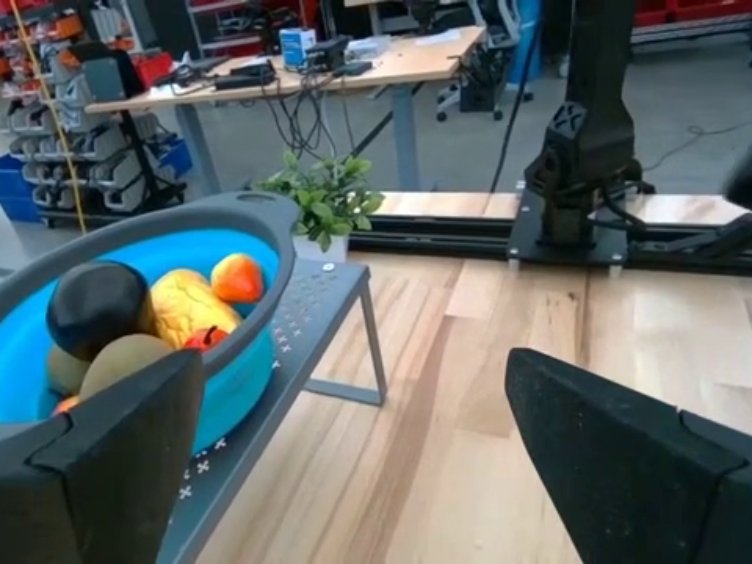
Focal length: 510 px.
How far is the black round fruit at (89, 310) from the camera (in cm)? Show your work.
Actual size ~ 5.5 cm
Edges: (49, 328), (148, 285)
Size in the image = sqrt((148 - 49)**2 + (328 - 285)**2) = 108 px
Distance from the camera = focal length * actual size / size in the image = 510 * 5.5 / 108 = 26.0 cm
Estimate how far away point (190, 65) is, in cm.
249.4
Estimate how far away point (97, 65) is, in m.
2.40
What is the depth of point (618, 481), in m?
0.07
